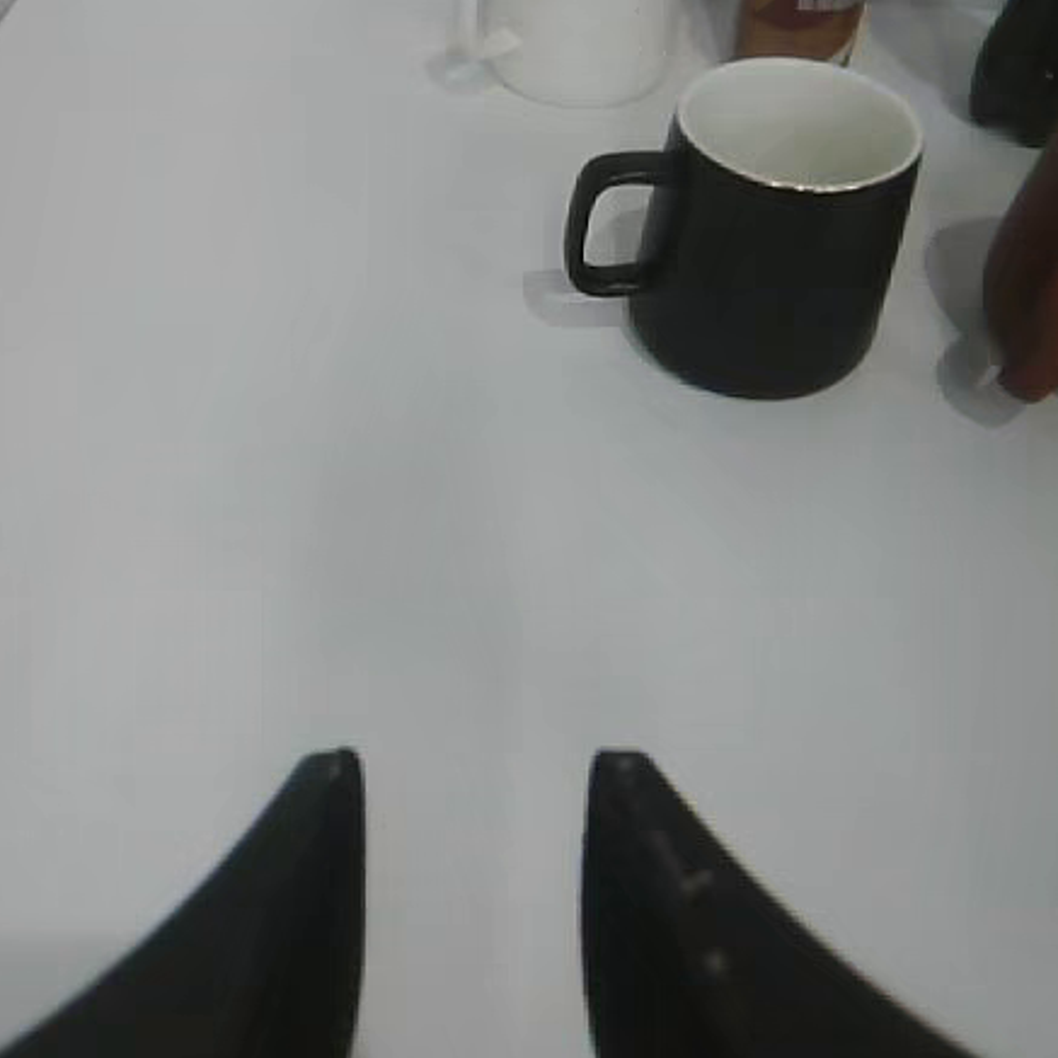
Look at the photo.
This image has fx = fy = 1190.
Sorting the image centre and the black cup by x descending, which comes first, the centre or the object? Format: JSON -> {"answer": "the object"}
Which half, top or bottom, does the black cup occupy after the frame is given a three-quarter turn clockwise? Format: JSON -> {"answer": "top"}
